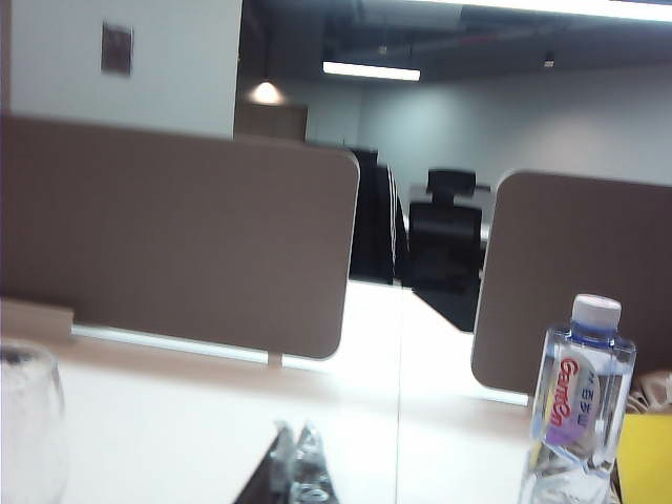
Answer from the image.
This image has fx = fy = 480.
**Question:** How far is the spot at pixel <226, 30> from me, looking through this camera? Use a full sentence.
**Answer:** Along the camera's viewing axis, the spot at pixel <226, 30> is 2478 millimeters out.

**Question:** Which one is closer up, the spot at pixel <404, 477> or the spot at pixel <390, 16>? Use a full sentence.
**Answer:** Comparing the spot at pixel <404, 477> with the spot at pixel <390, 16>, the nearer to the camera is the spot at pixel <404, 477>.

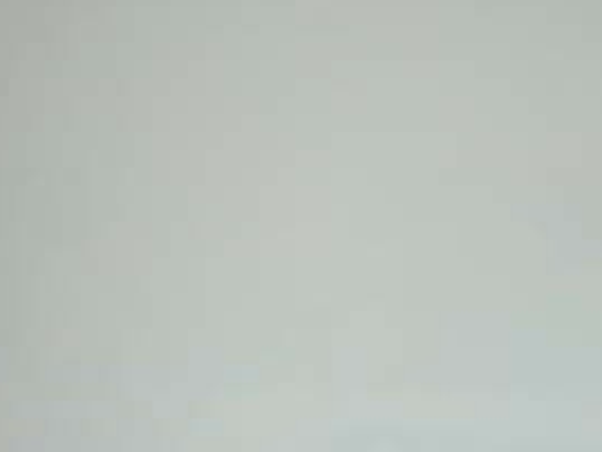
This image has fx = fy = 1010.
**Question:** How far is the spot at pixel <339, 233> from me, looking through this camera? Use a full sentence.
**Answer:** Along the camera's viewing axis, the spot at pixel <339, 233> is 315 millimeters out.

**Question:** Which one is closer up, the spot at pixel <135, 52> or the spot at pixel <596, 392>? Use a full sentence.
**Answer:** Comparing the spot at pixel <135, 52> with the spot at pixel <596, 392>, the nearer to the camera is the spot at pixel <596, 392>.

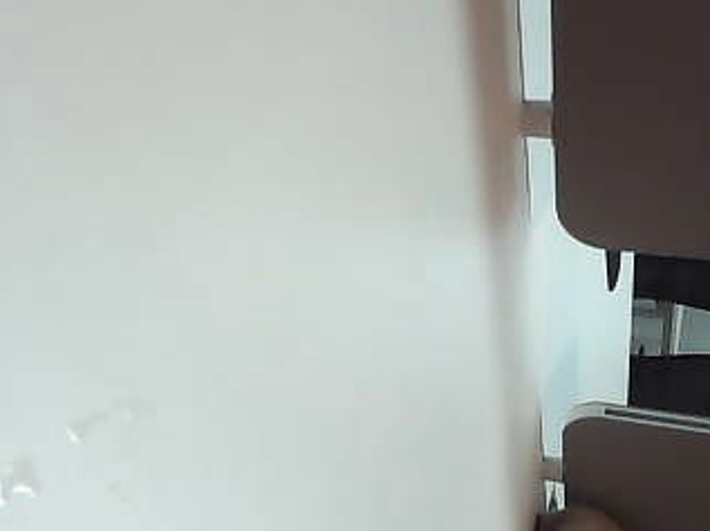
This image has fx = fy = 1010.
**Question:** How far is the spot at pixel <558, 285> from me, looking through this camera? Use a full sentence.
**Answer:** Along the camera's viewing axis, the spot at pixel <558, 285> is 896 millimeters out.

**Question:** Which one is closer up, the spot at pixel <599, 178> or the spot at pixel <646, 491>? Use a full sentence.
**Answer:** Comparing the spot at pixel <599, 178> with the spot at pixel <646, 491>, the nearer to the camera is the spot at pixel <599, 178>.

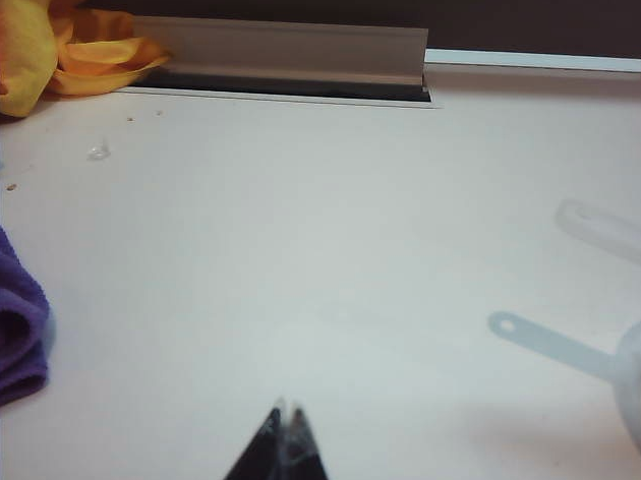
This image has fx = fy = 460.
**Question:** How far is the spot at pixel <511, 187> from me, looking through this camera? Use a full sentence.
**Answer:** Along the camera's viewing axis, the spot at pixel <511, 187> is 384 millimeters out.

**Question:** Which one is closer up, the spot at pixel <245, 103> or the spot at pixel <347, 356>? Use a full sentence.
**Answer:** Comparing the spot at pixel <245, 103> with the spot at pixel <347, 356>, the nearer to the camera is the spot at pixel <347, 356>.

